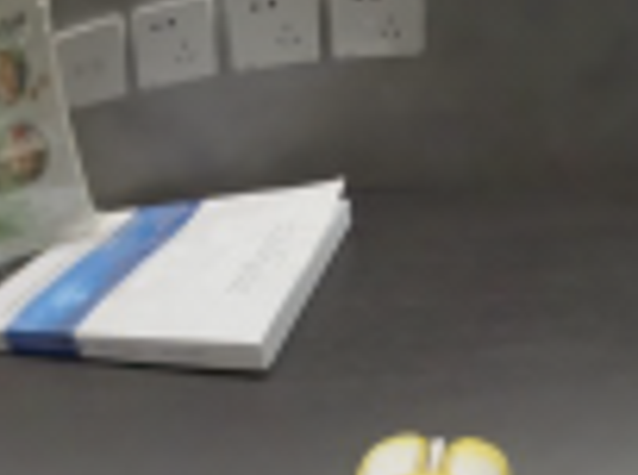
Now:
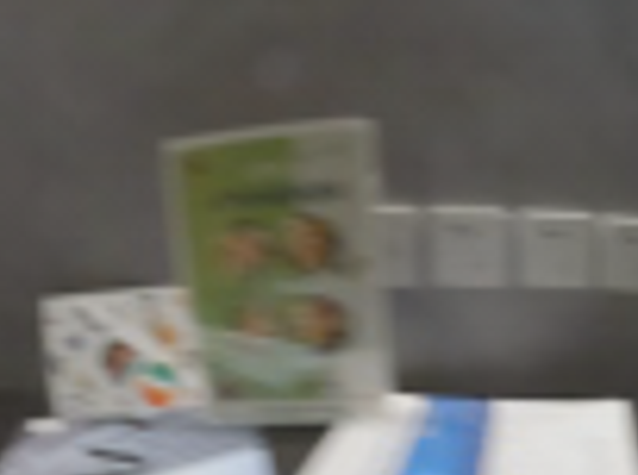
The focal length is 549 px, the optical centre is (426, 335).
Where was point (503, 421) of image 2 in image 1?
[192, 221]
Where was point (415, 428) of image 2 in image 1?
[101, 240]
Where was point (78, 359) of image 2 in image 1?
out of view
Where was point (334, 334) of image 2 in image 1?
[36, 160]
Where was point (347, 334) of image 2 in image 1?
[44, 157]
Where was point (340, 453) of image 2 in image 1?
[20, 277]
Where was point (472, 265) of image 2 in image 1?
[179, 60]
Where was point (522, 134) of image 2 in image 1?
out of view
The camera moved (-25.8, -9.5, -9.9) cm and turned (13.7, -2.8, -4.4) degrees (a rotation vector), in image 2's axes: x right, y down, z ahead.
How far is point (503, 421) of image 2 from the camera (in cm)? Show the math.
Match in image 1: (192, 221)
Lens distortion: too large to triangulate
Depth by eye: about 56.5 cm
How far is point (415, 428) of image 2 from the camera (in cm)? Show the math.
Match in image 1: (101, 240)
Lens distortion: too large to triangulate
Depth by eye: about 55.7 cm
